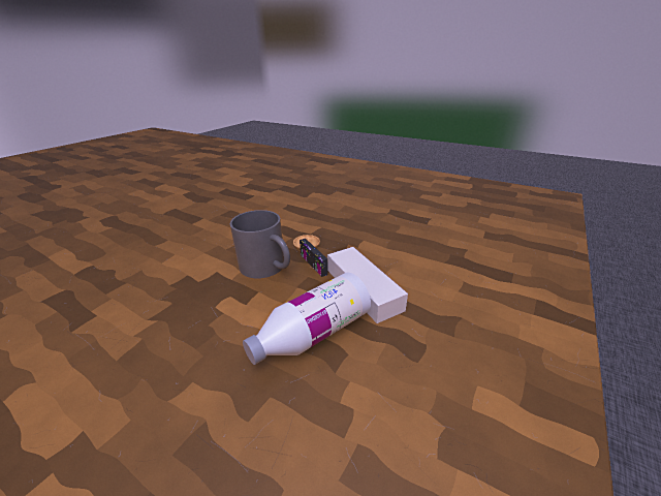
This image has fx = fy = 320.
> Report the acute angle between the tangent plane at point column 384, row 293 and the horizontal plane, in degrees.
0
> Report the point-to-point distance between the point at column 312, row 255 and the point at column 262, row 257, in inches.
3.2
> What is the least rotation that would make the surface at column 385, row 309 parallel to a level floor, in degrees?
90
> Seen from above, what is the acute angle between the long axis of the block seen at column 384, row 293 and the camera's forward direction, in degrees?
28
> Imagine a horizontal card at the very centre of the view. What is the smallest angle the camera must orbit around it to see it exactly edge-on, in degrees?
32
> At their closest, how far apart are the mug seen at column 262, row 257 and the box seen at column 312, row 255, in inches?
1.2
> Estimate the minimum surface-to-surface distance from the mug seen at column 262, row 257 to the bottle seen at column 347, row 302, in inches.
3.3
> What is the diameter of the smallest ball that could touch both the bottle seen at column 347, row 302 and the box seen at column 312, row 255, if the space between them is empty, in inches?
2.4
